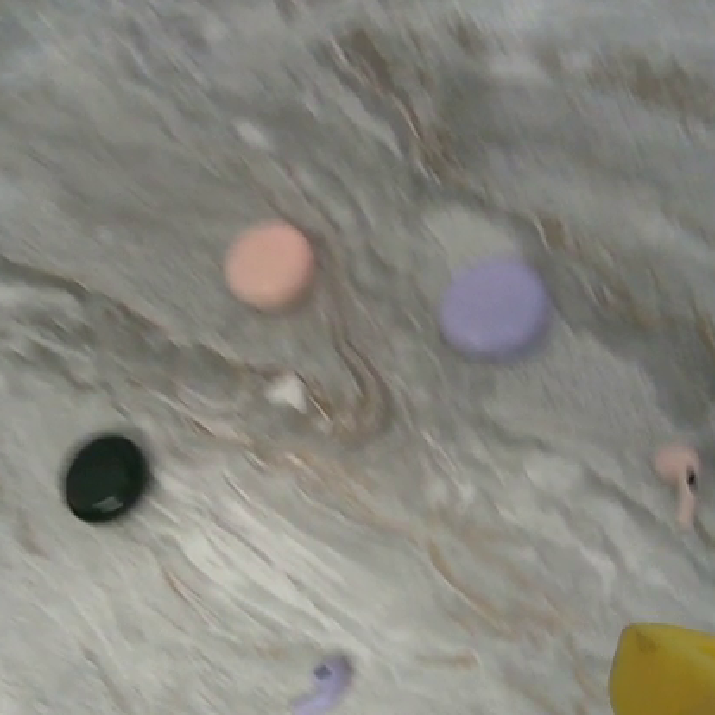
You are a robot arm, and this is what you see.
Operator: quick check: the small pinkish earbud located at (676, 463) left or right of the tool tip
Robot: right
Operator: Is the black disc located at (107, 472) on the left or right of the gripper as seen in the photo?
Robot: left
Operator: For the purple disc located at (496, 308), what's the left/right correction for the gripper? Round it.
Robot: right 0.10 metres
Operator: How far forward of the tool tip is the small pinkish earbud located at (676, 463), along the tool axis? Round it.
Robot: 0.16 metres
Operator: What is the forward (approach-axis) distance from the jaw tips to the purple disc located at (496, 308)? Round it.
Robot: 0.23 metres
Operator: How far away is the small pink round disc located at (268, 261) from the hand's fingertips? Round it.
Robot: 0.29 metres
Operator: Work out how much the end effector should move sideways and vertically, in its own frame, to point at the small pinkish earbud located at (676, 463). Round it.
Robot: right 0.16 metres, down 0.06 metres
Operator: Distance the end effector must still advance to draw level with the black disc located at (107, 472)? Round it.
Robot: 0.24 metres
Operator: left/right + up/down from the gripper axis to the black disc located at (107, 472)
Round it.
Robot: left 0.09 metres, down 0.11 metres
